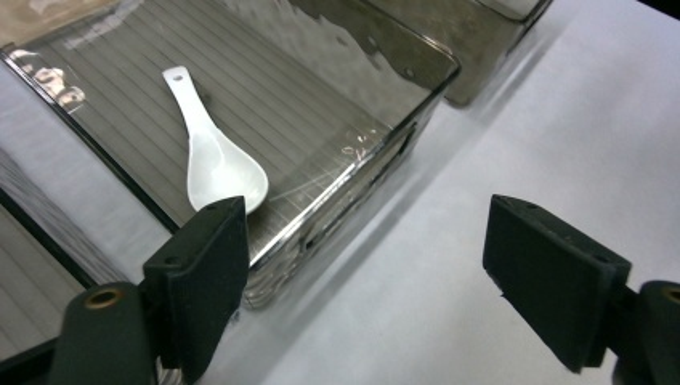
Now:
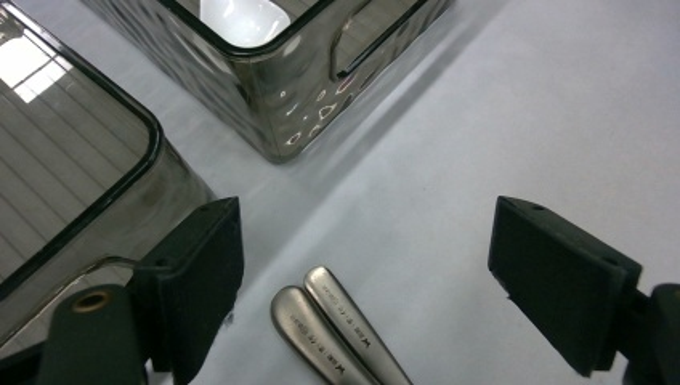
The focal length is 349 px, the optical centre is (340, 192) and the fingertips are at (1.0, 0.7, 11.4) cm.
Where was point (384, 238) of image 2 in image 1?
out of view
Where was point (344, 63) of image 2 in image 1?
[313, 236]
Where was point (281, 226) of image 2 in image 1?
[251, 373]
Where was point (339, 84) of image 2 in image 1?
[308, 248]
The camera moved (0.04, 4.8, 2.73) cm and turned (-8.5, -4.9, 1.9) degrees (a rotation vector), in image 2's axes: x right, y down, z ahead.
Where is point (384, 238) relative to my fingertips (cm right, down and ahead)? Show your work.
Same point in image 1: out of view, so can't triangulate
Depth ≈ 15.5 cm
Right of the camera = (x - centre x) · depth / focal length = (384 - 340) · 15.5 / 349 = 2.0 cm
Down from the camera = (y - centre y) · depth / focal length = (238 - 192) · 15.5 / 349 = 2.0 cm
Offset = (right, down, depth) - fingertips = (2.0, 2.0, 15.5) - (1.0, 0.7, 11.4) = (1.0, 1.3, 4.1) cm
Between the fingers? no
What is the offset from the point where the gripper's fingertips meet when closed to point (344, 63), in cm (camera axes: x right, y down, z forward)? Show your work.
Same point in image 1: (313, 236)
Lens distortion: small
With the camera's turn undone = (313, 236) rotated by (8.5, 4.9, -1.9) degrees = (344, 184)
Disparity in y = 184 - 63 = 121 px
Pixels from centre = 184 - 192 = -8 px
Depth = (focal length · move down - pixels from centre · move ahead) / disparity = (349 · 4.8 - (-8) · 2.73) / 121 = (1675.2 - (-21.84)) / 121 = 1697.04 / 121 = 14.0 cm
Right of the camera = (x - centre x) · depth / focal length = (344 - 340) · 14.0 / 349 = 0.2 cm
Down from the camera = (y - centre y) · depth / focal length = (63 - 192) · 14.0 / 349 = -5.2 cm
Offset = (right, down, depth) - fingertips = (0.2, -5.2, 14.0) - (1.0, 0.7, 11.4) = (-0.8, -5.9, 2.6) cm
Between the fingers? no
